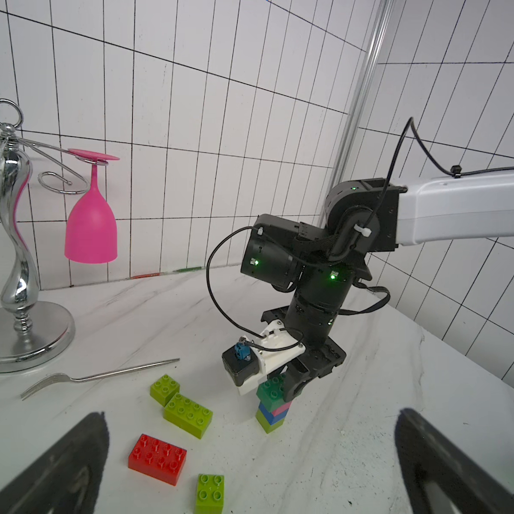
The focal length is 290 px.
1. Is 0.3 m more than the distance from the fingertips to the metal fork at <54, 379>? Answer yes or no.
no
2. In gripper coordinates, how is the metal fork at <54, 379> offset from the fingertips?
0.279 m to the left; 0.251 m down; 0.240 m forward
